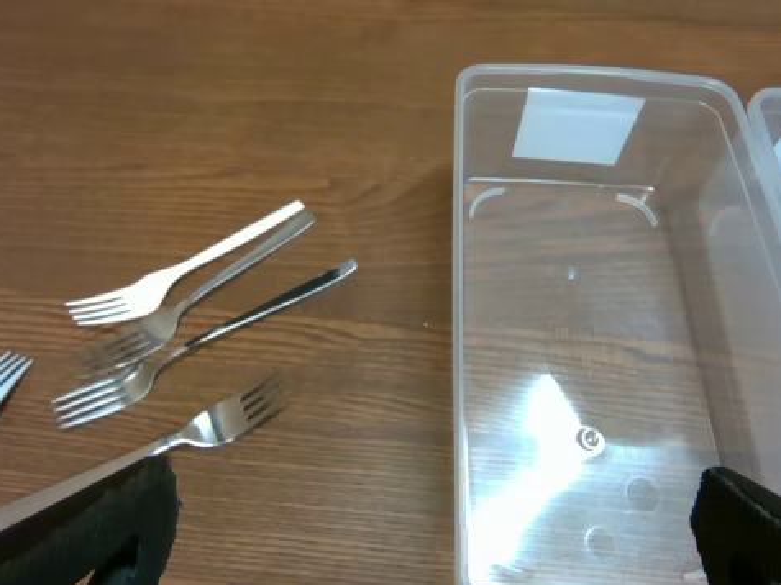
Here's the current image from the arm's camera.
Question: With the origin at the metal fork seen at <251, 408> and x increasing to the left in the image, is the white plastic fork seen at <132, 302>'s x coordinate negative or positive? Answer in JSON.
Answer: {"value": "positive"}

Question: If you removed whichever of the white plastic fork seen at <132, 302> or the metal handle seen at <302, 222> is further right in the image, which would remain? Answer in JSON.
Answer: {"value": "the white plastic fork"}

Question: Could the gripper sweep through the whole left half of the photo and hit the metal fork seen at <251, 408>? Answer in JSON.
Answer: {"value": "yes"}

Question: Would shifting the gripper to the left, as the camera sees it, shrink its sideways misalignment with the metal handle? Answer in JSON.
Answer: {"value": "yes"}

